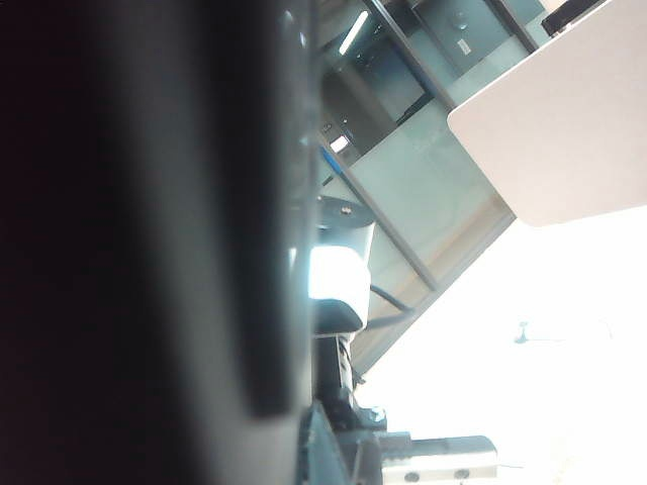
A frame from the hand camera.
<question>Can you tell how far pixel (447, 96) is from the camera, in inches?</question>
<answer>approximately 131.7 in</answer>
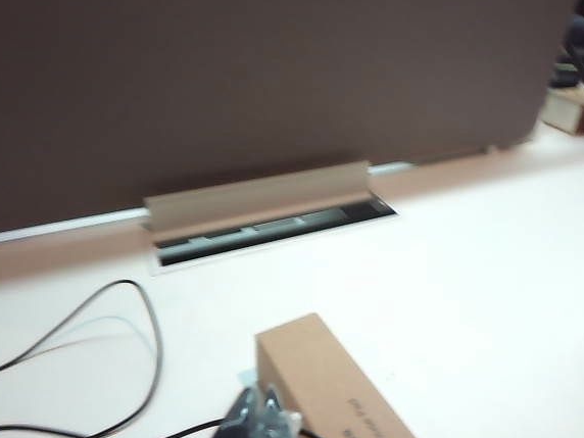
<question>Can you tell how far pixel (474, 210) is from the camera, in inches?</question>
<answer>approximately 30.3 in</answer>
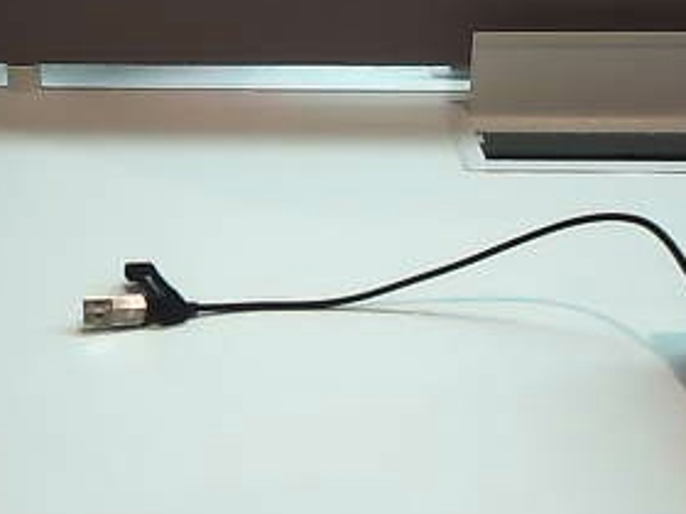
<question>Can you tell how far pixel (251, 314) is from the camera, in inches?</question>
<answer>approximately 19.9 in</answer>
